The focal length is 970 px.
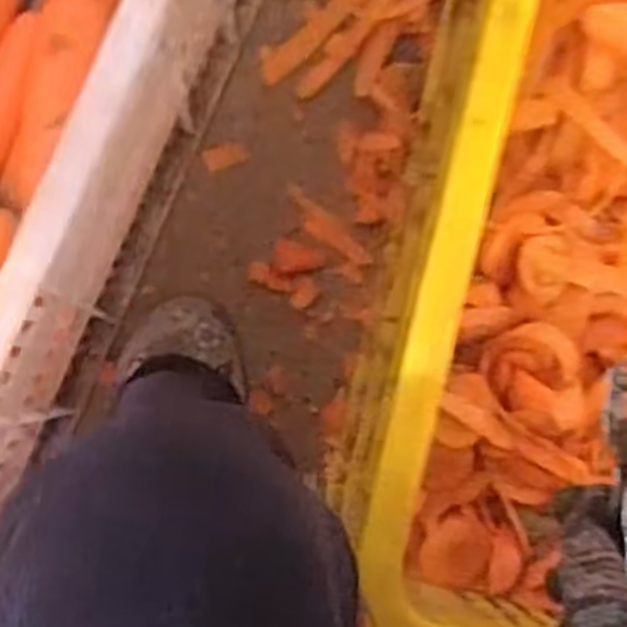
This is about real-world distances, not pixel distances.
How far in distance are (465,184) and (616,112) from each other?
125 mm

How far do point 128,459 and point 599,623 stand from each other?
0.199 meters

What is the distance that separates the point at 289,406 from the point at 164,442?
434 millimetres

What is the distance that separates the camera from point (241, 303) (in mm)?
703

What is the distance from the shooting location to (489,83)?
41.9cm

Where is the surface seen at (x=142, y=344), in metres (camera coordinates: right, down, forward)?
(-0.114, 0.023, 0.656)

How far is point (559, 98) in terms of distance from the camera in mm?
502

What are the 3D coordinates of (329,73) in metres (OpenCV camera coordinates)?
(0.012, -0.167, 0.713)

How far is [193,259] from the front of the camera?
0.696 metres

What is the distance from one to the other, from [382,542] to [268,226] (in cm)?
34.8

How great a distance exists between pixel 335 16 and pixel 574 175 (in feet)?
0.912

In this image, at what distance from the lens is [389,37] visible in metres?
0.712

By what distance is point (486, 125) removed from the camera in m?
0.419

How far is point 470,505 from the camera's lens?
501 millimetres

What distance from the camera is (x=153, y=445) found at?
265mm

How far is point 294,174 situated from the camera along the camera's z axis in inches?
27.97

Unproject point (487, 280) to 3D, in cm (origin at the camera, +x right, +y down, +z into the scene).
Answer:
(9.0, -1.6, 50.4)
